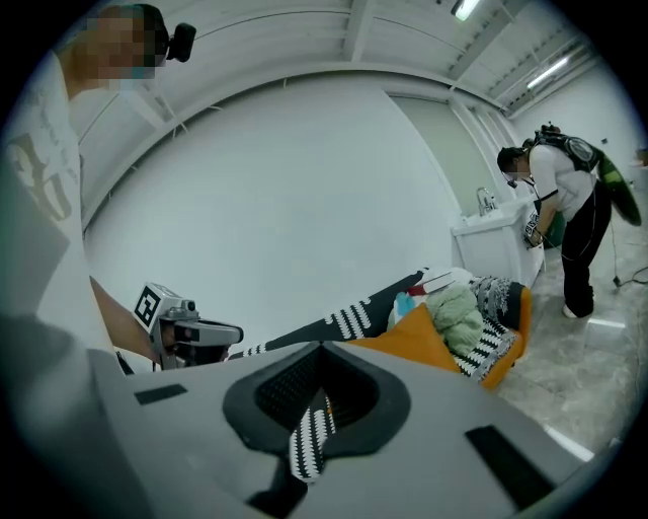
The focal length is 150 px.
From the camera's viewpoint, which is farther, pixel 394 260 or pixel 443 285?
pixel 394 260

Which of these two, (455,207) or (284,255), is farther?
(455,207)

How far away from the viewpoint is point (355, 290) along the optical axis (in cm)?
96.4

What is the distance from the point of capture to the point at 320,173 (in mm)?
967

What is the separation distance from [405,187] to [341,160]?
520 mm

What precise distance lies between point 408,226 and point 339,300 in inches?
28.29

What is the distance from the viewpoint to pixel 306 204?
0.953m

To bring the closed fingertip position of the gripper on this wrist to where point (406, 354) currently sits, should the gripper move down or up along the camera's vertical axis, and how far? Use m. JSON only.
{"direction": "down", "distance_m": 0.270}

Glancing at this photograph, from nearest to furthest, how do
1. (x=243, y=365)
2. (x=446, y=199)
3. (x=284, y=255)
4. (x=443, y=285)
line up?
(x=243, y=365) < (x=443, y=285) < (x=284, y=255) < (x=446, y=199)

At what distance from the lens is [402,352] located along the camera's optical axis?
47.1 centimetres

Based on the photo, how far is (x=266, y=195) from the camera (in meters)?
0.933

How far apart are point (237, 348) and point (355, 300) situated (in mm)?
871

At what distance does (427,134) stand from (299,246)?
6.646 ft

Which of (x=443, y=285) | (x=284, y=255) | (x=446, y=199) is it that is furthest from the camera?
(x=446, y=199)

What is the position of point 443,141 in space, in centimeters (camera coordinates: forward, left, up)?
(132.1, -148.9, 152.1)

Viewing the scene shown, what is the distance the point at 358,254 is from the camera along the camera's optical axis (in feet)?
3.191

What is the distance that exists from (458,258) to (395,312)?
32.95 inches

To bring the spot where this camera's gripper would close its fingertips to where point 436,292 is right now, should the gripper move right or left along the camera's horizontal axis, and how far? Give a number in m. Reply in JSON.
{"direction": "right", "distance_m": 0.536}

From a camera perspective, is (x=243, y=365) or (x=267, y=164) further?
(x=267, y=164)

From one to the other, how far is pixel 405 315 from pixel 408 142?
1413 mm

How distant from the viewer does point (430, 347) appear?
42.9 centimetres

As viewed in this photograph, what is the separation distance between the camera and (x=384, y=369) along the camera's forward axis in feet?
0.221

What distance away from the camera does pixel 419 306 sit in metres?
0.635

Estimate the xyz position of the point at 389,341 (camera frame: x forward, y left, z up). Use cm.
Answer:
(54.9, -25.8, -31.4)

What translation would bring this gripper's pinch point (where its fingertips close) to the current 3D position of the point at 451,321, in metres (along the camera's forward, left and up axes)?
(0.403, -0.534, -0.194)

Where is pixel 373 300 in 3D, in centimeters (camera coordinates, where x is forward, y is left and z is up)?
(91.5, -29.9, -23.6)

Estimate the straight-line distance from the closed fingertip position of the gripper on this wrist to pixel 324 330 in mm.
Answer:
838
